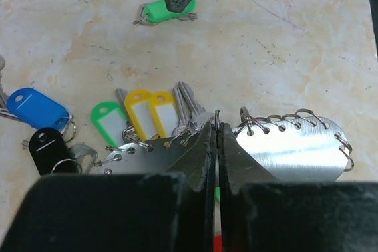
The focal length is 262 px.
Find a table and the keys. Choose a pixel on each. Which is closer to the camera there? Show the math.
Table: at (301, 16), depth: about 24.3 cm
Keys: at (150, 113), depth: about 19.2 cm
Depths: 19.2 < 24.3
Closer: keys
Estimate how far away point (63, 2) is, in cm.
23.3
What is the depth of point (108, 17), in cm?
22.9
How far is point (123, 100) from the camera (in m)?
0.20
